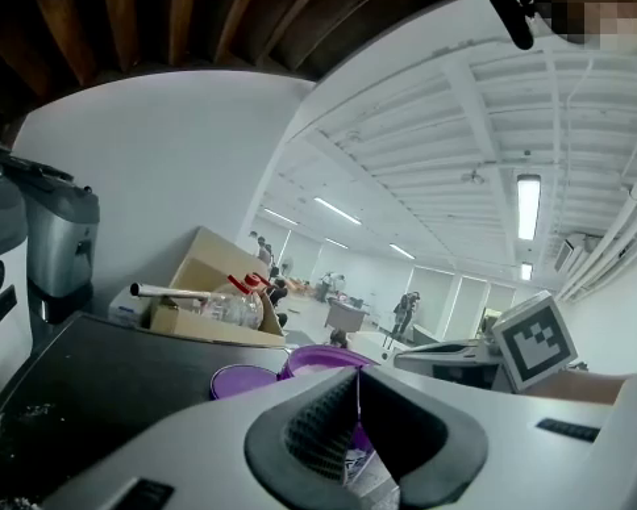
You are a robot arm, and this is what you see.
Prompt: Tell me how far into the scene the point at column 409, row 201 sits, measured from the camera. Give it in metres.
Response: 2.99 metres

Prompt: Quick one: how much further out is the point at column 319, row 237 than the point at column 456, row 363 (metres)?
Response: 4.84 metres

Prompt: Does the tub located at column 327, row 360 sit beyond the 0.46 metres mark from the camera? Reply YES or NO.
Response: NO

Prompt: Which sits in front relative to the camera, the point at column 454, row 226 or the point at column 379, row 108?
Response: the point at column 379, row 108

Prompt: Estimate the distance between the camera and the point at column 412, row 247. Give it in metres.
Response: 4.24 metres

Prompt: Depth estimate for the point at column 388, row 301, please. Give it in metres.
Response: 4.43 metres

